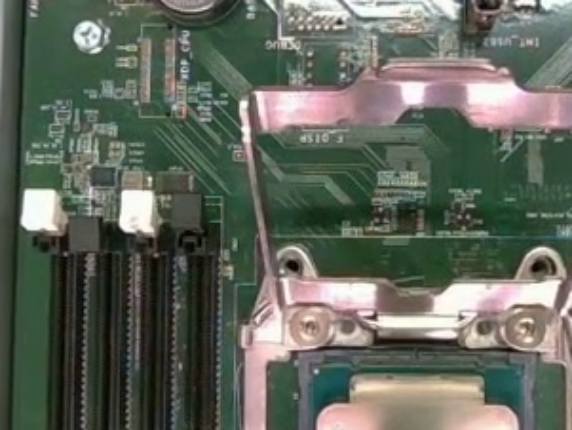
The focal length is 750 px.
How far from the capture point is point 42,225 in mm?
160

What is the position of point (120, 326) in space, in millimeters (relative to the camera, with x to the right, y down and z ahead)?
(-36, 24, 172)

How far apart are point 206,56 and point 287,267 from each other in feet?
0.169

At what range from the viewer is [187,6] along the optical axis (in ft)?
0.553

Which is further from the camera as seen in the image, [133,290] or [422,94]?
[133,290]

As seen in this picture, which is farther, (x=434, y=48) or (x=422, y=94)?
(x=434, y=48)

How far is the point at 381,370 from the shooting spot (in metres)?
0.162

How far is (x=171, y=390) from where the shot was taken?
0.172 m

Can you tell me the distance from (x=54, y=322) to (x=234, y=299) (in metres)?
0.040

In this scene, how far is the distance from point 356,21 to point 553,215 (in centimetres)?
6.3

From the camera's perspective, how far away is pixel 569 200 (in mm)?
162

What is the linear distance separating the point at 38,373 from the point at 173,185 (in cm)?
5.1

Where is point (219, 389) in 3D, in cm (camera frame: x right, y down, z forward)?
(-1.4, 3.8, 17.1)

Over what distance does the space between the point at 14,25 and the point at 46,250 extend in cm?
5.3

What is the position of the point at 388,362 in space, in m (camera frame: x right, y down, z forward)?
(0.022, 0.031, 0.162)

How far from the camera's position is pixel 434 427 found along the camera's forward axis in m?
0.158

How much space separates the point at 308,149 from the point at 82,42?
5.8 centimetres

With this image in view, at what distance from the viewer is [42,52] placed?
178 mm

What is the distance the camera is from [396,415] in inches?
6.28

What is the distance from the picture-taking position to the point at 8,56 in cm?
17.5
